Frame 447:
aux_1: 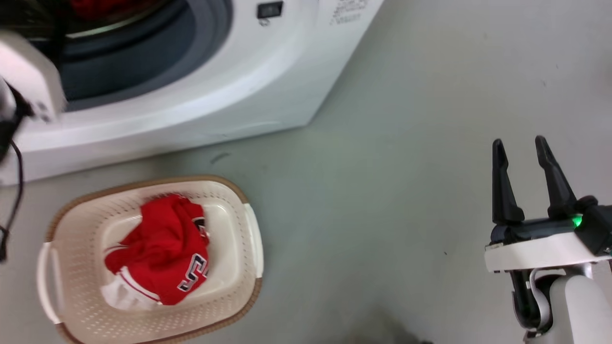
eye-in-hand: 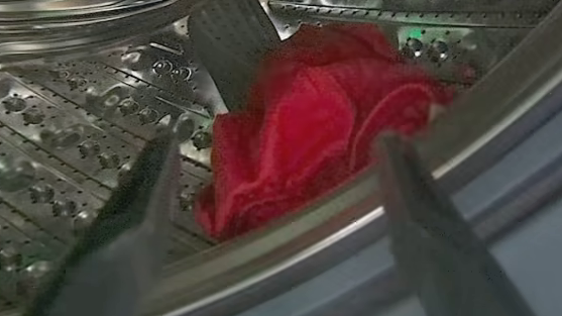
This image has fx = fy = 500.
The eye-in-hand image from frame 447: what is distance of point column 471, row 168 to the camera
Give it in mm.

208 millimetres

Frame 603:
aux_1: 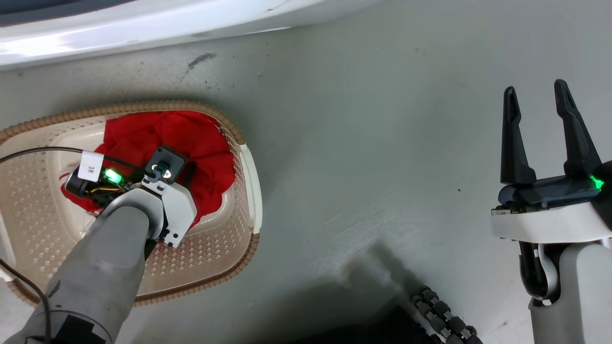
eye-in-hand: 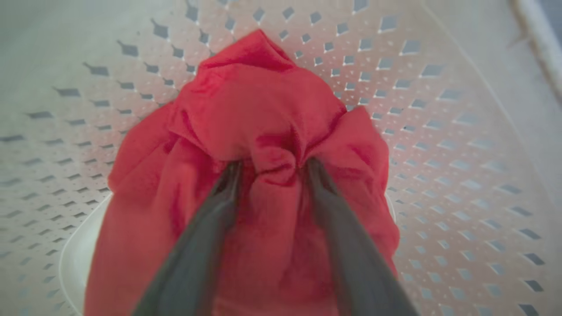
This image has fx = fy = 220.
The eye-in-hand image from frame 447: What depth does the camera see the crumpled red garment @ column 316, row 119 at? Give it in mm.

256 millimetres

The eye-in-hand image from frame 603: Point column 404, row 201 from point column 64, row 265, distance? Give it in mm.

270 millimetres

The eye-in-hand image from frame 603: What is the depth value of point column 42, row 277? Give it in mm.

141 millimetres

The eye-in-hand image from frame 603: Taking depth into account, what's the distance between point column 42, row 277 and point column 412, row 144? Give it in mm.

269 millimetres

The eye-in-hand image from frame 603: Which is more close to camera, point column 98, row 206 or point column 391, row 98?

point column 391, row 98

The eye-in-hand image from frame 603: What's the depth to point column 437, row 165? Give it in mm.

133 millimetres

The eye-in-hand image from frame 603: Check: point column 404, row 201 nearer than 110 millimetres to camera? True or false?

false

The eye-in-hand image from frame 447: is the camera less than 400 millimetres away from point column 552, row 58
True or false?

true

